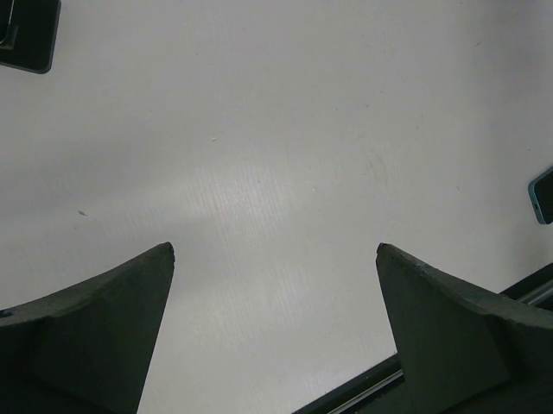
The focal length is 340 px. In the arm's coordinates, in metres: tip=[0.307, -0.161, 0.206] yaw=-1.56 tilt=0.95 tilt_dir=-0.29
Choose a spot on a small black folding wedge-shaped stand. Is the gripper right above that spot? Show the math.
Small black folding wedge-shaped stand: at (28, 21)
Where the gripper would land: (201, 230)
Error right in the picture ≈ -0.139 m
Error up in the picture ≈ 0.170 m
Picture right, in the arm's axes = (cos(yaw), sin(yaw)) = (cos(-1.56), sin(-1.56)) = (0.011, -1.000)
Picture up, in the arm's axes = (-sin(yaw), cos(yaw)) = (1.000, 0.011)
Move = error right · picture right + error up · picture up = -0.139 · (0.011, -1.000) + 0.170 · (1.000, 0.011) = (0.168, 0.141) m
Target = tip + move = (0.307, -0.161) + (0.168, 0.141) = (0.475, -0.020) m
Distance to move = √(0.168² + 0.141²) = 0.219 m
Lined up (within 0.02 m)? 0.219 ≥ 0.02, so no
